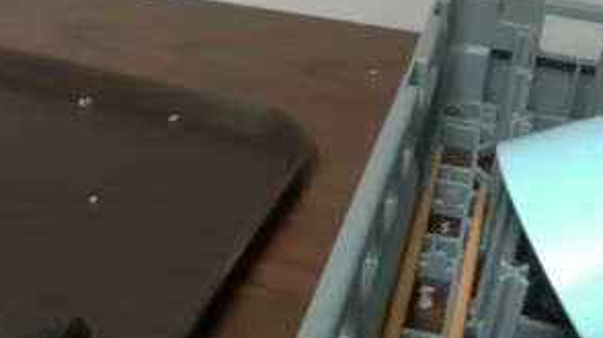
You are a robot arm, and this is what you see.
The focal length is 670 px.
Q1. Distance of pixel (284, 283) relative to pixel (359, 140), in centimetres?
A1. 14 cm

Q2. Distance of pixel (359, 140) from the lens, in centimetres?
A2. 45 cm

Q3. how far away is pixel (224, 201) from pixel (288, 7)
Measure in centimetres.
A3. 29 cm

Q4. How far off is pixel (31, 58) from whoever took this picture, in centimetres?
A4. 51 cm

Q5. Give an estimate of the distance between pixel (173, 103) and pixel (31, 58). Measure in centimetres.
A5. 12 cm

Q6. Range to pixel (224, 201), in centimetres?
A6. 39 cm

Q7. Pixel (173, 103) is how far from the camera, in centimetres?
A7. 47 cm

